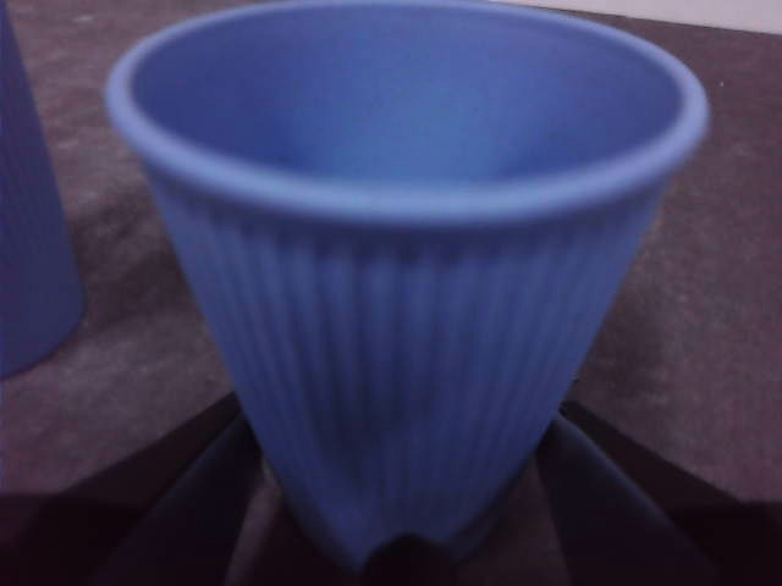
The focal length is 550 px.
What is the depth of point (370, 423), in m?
0.077
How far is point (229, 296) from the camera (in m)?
0.068
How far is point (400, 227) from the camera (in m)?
0.053
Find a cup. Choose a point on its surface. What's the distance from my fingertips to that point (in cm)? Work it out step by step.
Where the fingertips would meet: at (400, 397), depth ≈ 13.4 cm
Cup: at (402, 281), depth ≈ 5.8 cm
Forward = object depth − fingertip depth = 5.8 − 13.4 = -7.6 cm
Right of the fingertips ≈ 0.0 cm
Down from the fingertips ≈ -2.7 cm
Distance = √(forward² + right² + down²) = √((-7.6)² + 0.0² + (-2.7)²) = 8.1 cm
